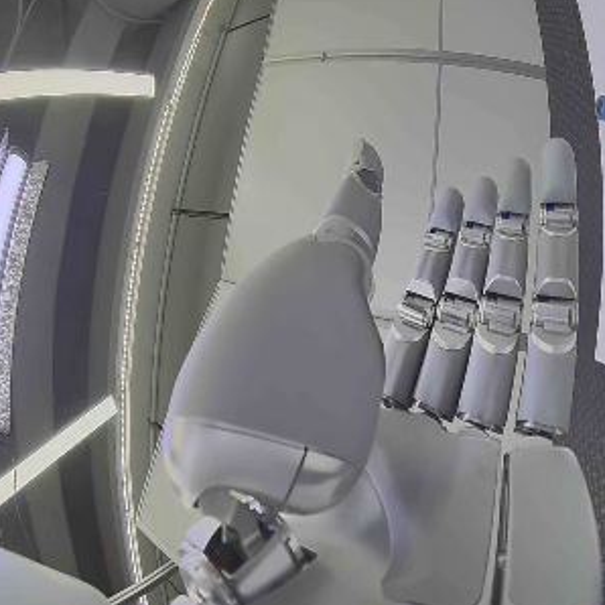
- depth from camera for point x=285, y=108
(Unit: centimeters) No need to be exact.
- approximately 97 cm
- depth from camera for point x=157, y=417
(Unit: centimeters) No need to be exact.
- approximately 170 cm
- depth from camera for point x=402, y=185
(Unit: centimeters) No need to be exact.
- approximately 81 cm
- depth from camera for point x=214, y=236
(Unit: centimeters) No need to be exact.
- approximately 159 cm
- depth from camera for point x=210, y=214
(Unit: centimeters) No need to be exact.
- approximately 157 cm
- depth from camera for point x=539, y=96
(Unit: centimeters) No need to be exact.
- approximately 55 cm
